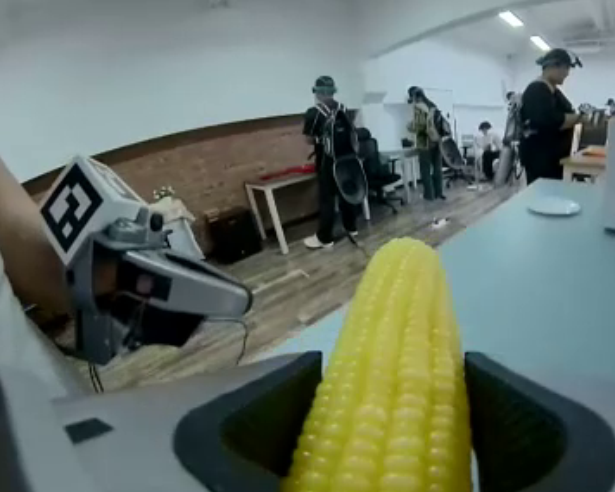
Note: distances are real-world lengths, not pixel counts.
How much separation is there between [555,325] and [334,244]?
248.6 cm

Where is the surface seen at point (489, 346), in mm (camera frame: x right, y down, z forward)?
(206, 127, 249)

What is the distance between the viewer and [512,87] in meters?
4.25

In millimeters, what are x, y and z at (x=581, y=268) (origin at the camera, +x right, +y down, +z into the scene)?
(443, 51, 277)

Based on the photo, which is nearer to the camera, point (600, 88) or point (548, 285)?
point (548, 285)

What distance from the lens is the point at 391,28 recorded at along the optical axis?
2.43 meters

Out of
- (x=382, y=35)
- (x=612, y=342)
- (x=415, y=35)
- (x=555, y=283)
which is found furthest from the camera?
(x=382, y=35)

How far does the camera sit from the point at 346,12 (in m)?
2.79

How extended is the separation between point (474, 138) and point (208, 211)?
4126 millimetres

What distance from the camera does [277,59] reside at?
2.73 metres

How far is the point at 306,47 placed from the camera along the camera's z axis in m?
2.79

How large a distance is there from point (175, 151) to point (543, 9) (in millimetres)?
6509

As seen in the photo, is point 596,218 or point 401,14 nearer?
point 596,218

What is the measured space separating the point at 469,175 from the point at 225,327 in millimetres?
4266

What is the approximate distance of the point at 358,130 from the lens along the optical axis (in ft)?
10.91

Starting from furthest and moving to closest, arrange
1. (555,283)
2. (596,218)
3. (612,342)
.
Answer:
1. (596,218)
2. (555,283)
3. (612,342)

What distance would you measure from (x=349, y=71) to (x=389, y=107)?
0.84 metres

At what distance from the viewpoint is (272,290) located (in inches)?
86.04

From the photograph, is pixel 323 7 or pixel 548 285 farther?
pixel 323 7

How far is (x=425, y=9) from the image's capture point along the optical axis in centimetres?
193.2

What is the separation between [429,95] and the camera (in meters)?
3.62

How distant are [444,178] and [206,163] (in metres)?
3.63

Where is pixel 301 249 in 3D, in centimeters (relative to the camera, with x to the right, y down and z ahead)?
(-6.5, 3.7, 280.2)
